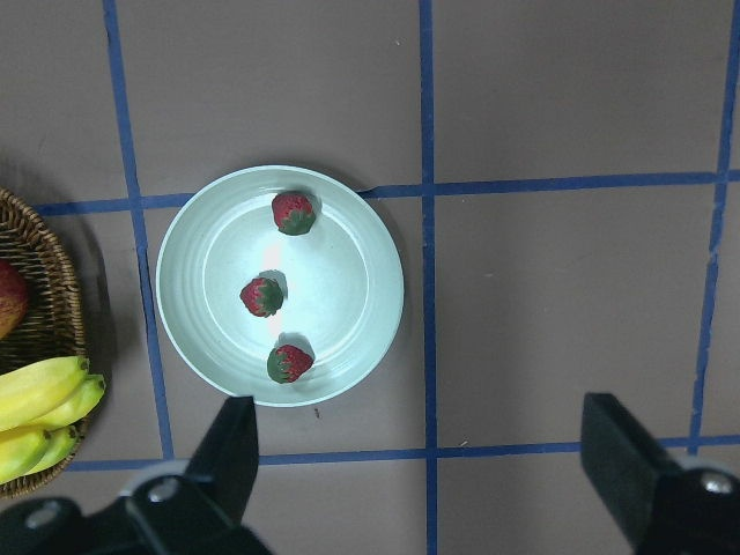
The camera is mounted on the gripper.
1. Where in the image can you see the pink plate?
The camera can't see the pink plate from here.
2. dist the plate at (365,272) to the spot at pixel (89,305)? Reply in plain English.
Around 23.7 cm.
